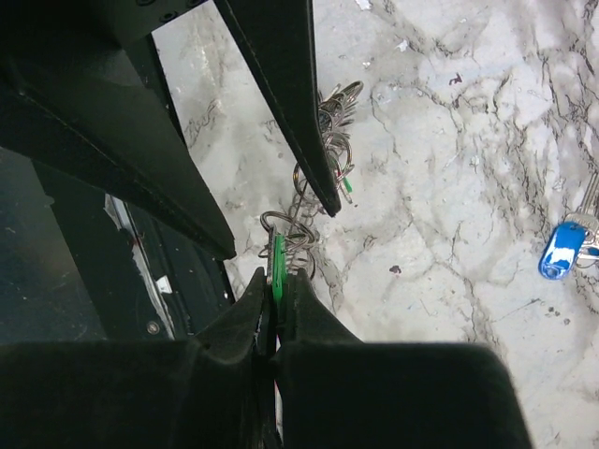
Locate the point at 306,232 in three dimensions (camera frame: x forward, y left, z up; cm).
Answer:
(29.7, -0.3, -0.4)

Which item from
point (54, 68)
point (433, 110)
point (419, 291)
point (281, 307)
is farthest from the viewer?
point (419, 291)

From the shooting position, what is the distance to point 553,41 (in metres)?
0.255

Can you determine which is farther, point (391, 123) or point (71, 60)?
point (391, 123)

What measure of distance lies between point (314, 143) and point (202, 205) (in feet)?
0.146

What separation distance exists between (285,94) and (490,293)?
28.8cm

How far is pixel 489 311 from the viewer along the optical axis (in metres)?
0.311

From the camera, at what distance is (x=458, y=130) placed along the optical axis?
0.900ft

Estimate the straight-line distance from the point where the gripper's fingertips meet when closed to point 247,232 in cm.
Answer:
16.1

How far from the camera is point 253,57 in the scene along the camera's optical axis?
0.249ft

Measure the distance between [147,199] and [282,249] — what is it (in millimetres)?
44

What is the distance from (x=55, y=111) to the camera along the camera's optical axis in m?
0.074

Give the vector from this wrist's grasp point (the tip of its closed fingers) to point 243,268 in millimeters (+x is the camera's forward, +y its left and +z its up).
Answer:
(164, 44, -16)

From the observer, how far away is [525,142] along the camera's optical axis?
27.4cm

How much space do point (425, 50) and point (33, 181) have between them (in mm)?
326

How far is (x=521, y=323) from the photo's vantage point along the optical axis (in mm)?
313

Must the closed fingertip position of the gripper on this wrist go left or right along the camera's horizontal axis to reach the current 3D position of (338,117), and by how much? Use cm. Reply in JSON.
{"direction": "right", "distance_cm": 3.2}

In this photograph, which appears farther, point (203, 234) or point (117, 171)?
point (203, 234)

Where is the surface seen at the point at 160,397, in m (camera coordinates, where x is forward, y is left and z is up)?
(0.032, 0.012, -0.015)

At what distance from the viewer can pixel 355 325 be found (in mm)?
322

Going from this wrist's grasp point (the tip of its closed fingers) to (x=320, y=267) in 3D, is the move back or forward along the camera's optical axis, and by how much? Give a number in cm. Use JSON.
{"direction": "forward", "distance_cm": 16.0}

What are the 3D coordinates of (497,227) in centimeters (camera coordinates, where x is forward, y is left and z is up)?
(29.2, -15.6, 0.0)

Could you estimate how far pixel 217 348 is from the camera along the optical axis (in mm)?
70

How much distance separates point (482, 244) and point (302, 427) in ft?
1.002

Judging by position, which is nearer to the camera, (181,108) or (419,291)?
(181,108)

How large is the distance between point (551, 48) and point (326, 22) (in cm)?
16.0

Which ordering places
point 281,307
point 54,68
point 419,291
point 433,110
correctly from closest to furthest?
point 54,68, point 281,307, point 433,110, point 419,291
